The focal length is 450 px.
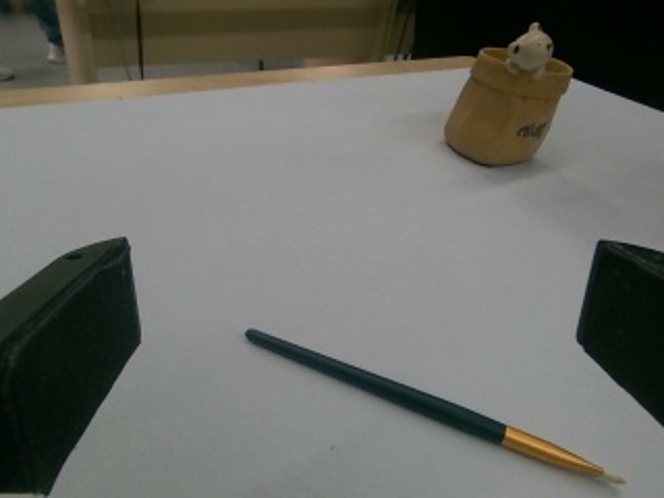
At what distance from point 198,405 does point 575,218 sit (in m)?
0.290

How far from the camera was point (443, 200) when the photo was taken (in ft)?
1.064

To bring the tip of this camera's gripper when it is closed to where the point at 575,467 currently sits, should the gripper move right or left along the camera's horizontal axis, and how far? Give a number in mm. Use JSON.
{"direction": "right", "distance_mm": 85}

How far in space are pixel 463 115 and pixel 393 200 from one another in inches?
4.60

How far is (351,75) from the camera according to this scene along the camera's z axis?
589mm

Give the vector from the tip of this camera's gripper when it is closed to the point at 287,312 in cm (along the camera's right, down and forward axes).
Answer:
(-2.6, 2.8, 10.3)

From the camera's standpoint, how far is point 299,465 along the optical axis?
15.7 cm

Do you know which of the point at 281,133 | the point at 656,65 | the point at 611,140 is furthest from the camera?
the point at 656,65

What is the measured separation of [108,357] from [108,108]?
34.5 cm

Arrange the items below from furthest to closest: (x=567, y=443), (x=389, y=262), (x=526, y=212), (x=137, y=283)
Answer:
(x=526, y=212)
(x=389, y=262)
(x=137, y=283)
(x=567, y=443)

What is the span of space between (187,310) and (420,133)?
288 mm

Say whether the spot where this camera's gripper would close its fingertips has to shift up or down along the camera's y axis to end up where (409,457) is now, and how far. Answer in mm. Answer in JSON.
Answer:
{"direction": "down", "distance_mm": 75}

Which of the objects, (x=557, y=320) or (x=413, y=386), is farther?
(x=557, y=320)

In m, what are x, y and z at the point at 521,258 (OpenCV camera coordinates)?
(0.116, 0.006, 0.281)

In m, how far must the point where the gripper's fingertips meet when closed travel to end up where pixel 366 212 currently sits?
0.186

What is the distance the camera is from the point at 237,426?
0.165 m

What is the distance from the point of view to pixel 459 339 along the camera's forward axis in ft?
0.716

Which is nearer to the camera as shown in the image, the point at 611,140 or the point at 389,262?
the point at 389,262

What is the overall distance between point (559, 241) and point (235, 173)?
22.2cm

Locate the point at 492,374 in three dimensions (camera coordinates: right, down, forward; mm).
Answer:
(72, 56, 205)

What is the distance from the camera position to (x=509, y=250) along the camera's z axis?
0.286 m

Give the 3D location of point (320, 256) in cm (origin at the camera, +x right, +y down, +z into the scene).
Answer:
(-0.7, 0.4, 25.2)

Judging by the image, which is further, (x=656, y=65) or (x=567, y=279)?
(x=656, y=65)

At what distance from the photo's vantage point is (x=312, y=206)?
11.49 inches

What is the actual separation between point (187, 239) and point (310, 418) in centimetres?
12.4

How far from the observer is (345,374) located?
186 millimetres

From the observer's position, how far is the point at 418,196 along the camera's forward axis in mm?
322
